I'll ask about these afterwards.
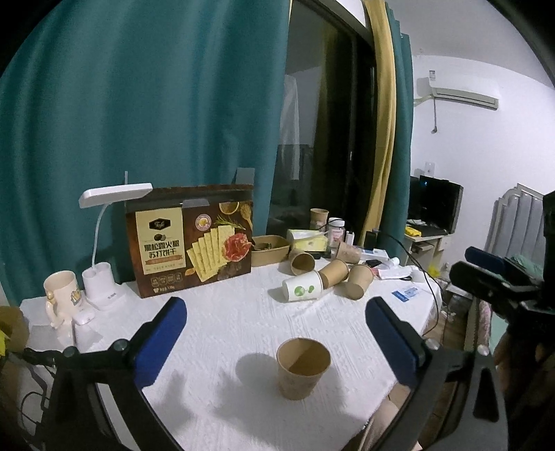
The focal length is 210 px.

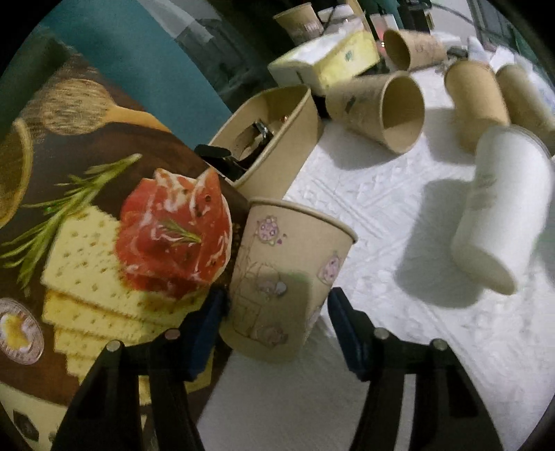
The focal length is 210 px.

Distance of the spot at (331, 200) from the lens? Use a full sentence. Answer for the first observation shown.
From the lens, the spot at (331, 200) is about 1356 mm away.
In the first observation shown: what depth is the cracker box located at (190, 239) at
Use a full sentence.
The depth at the cracker box located at (190, 239) is 480 mm.
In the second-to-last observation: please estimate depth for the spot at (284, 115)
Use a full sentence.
Along the camera's viewing axis, the spot at (284, 115) is 1480 mm out.
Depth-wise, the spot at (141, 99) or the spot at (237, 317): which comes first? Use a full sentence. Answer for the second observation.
Of the spot at (141, 99) and the spot at (237, 317), the one in front from the camera's view is the spot at (237, 317).
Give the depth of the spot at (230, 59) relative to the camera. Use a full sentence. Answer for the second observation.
Measured from the camera, the spot at (230, 59) is 677 mm away.
